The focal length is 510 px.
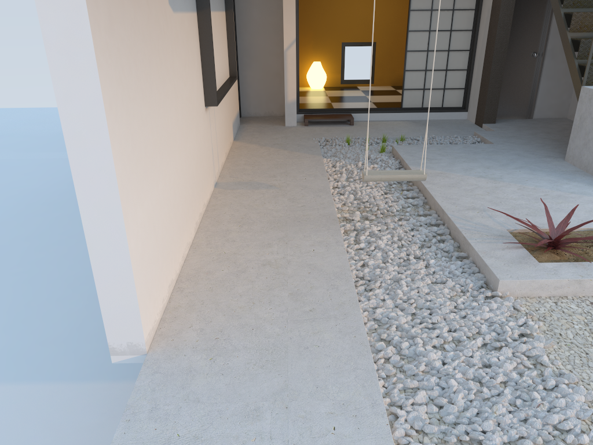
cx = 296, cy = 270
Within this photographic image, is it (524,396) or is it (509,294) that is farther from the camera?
(509,294)

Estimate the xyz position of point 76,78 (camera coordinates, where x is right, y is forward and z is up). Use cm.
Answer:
(-82, 190, 71)

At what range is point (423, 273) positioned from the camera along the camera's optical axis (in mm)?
3248

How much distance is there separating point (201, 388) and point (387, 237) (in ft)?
6.55

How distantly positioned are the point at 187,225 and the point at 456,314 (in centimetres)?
185

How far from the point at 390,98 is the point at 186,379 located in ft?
24.8

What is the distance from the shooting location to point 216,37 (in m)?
4.98

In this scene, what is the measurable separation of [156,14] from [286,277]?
163 cm

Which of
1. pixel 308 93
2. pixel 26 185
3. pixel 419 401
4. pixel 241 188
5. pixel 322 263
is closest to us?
pixel 419 401

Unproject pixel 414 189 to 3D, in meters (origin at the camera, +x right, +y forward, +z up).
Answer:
(1.11, 4.79, 0.76)

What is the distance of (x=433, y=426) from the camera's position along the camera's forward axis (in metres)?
2.04

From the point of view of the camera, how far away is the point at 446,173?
16.1 feet

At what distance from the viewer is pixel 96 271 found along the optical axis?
226cm

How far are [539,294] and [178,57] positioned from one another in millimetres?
2677

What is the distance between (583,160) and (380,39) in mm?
5923

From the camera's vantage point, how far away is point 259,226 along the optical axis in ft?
12.8

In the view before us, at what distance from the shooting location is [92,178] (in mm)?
2069

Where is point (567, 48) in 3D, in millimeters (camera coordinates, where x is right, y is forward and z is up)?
(2754, 5201, 2262)

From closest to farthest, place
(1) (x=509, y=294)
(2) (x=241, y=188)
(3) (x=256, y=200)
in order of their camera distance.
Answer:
(1) (x=509, y=294), (3) (x=256, y=200), (2) (x=241, y=188)

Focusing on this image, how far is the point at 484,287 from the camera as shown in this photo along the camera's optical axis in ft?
10.2

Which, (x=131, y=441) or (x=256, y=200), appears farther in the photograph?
(x=256, y=200)

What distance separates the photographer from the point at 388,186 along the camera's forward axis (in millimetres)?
4944

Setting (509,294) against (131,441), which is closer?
(131,441)
